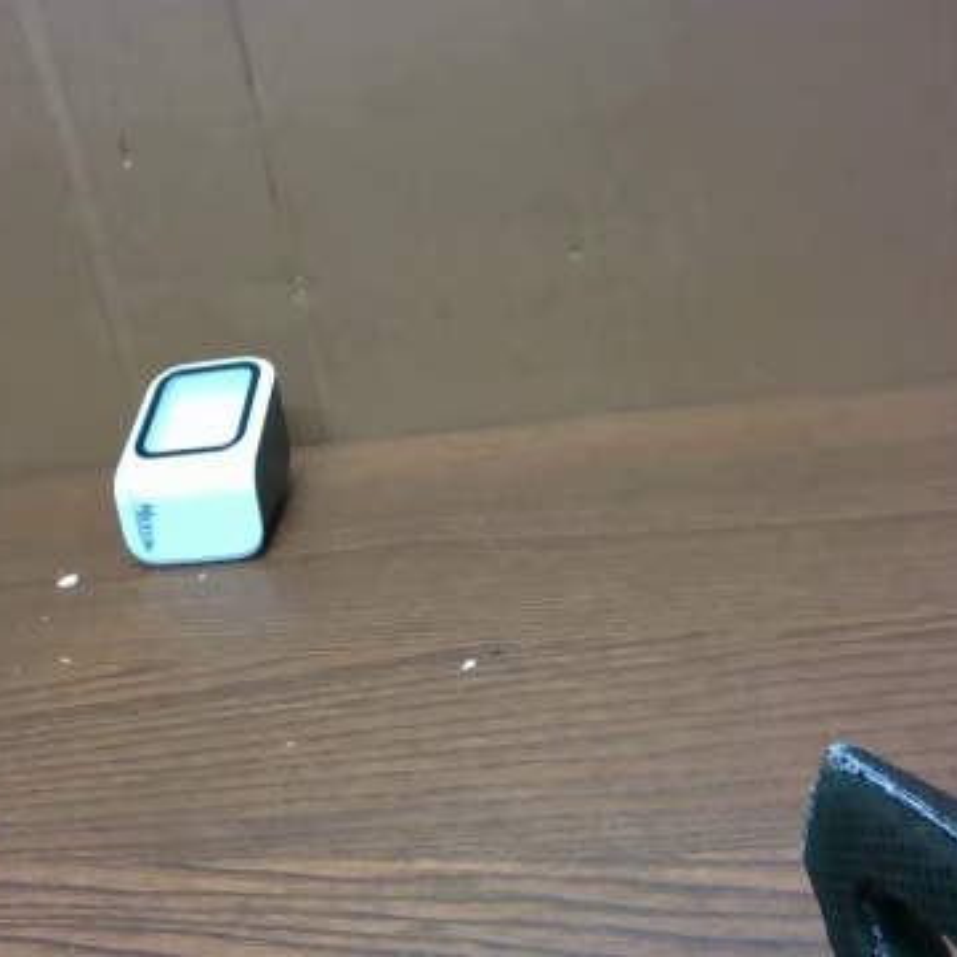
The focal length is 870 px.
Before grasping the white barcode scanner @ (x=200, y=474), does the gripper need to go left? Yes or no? yes
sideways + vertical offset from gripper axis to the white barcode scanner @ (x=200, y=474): 111 millimetres to the left, 138 millimetres down
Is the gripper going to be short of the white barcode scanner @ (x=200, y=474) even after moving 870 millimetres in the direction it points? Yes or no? no
